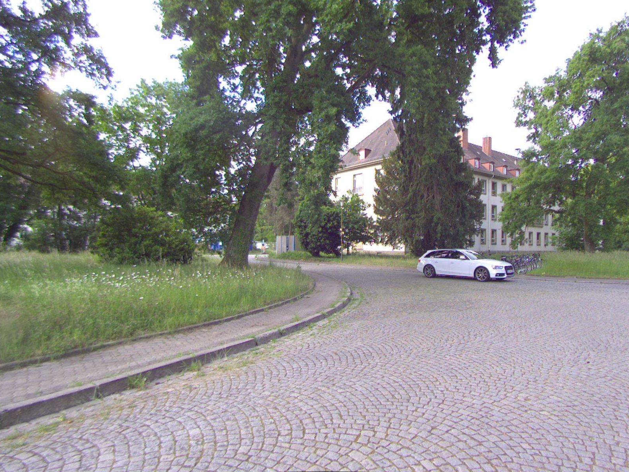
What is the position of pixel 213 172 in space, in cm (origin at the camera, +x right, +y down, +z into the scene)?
(-511, -307, 1987)

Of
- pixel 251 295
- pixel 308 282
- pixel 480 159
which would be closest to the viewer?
pixel 251 295

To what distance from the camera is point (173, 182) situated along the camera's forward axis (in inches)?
628

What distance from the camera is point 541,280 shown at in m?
16.2

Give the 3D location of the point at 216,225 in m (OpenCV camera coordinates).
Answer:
(-5.65, -0.60, 22.64)

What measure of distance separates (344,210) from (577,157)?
26.6 meters

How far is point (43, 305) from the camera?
6.16m

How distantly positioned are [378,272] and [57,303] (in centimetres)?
1639

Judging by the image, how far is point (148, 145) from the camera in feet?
140

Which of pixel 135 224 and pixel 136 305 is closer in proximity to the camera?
pixel 136 305

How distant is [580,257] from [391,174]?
1718 cm

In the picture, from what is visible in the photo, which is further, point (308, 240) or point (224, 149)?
point (308, 240)

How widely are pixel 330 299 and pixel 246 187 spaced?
31.0ft

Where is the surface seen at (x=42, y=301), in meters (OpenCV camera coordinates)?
(-4.25, 0.98, 6.20)

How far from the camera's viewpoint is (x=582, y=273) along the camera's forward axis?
19.9m

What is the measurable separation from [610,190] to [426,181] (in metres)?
18.0

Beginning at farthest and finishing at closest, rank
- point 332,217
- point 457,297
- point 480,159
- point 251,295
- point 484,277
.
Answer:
1. point 480,159
2. point 332,217
3. point 484,277
4. point 457,297
5. point 251,295

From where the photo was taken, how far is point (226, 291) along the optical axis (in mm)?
9316

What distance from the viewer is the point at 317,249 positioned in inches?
1597

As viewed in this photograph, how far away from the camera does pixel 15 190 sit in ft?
131

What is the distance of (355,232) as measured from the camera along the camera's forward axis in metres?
39.9

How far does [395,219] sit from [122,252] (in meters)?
21.4

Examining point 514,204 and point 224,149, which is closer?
point 224,149
